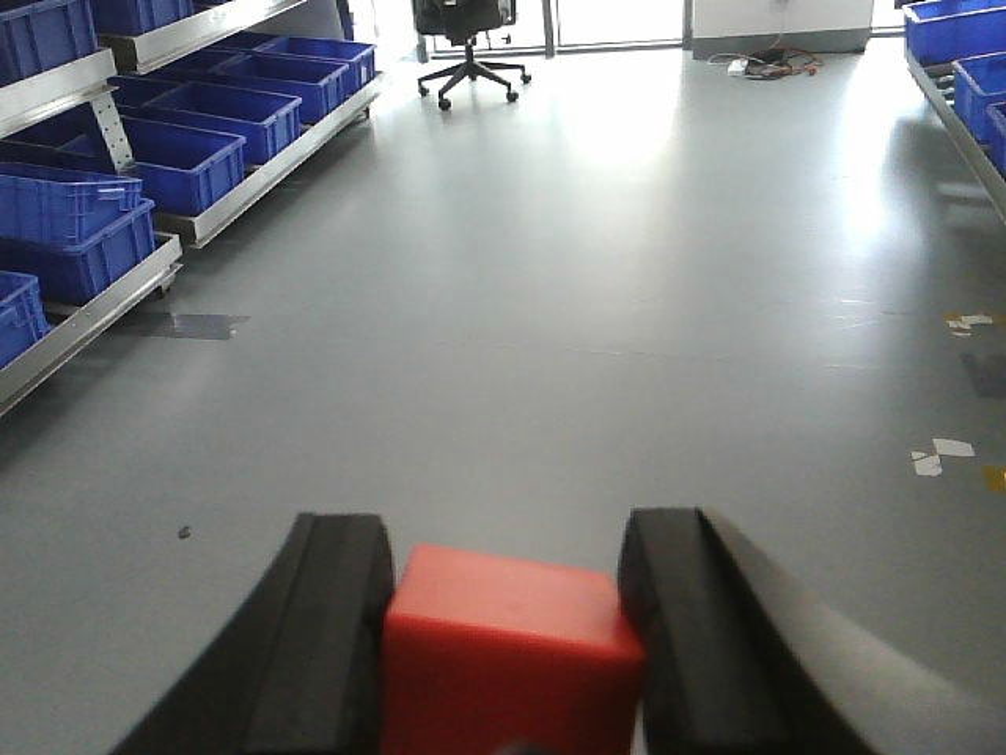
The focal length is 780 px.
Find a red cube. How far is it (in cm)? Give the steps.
Location: (511, 651)
Edges: (382, 649), (642, 653)
Apparent size = sqrt((642 - 382)**2 + (653 - 649)**2) = 260 px
Real size ~ 3.3 cm
Depth = focal length * real size / apparent size = 780 * 3.3 / 260 = 9.9 cm
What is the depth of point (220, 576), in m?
1.494
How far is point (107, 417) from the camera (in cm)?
199.2
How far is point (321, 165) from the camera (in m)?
3.535
